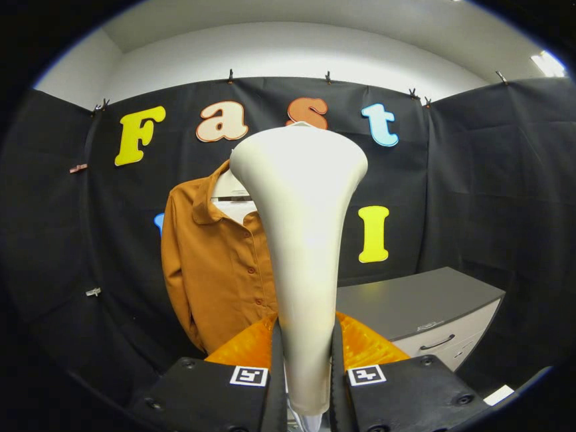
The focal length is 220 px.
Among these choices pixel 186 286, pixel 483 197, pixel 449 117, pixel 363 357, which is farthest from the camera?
pixel 449 117

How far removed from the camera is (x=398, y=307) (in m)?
0.446

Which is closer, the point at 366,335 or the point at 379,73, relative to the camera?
the point at 366,335

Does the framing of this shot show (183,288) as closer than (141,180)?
Yes

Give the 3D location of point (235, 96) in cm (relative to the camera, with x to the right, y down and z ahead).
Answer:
(-26.9, -65.7, 88.3)

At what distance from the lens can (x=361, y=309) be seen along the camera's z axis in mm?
472

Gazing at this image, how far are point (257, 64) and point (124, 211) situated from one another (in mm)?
1084

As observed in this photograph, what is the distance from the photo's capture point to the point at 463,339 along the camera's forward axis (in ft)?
1.105

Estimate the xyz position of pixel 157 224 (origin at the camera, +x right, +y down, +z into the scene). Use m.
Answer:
(-0.574, 0.041, 0.835)

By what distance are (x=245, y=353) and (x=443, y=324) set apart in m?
0.473

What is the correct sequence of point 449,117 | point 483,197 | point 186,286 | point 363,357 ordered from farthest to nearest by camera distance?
1. point 449,117
2. point 483,197
3. point 186,286
4. point 363,357

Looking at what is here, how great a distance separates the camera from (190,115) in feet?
2.798

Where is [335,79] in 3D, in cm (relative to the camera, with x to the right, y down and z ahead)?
(22.9, -83.8, 92.1)

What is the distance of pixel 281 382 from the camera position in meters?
0.063

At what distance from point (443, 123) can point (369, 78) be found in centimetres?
49.7

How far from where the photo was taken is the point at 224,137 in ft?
2.917

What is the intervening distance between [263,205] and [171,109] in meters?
1.091

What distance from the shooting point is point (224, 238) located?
0.482 m

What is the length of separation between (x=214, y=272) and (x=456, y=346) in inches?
26.65

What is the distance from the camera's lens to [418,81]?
911mm

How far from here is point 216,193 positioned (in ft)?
1.643

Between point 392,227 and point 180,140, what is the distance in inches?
43.33

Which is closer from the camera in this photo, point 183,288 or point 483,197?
point 183,288
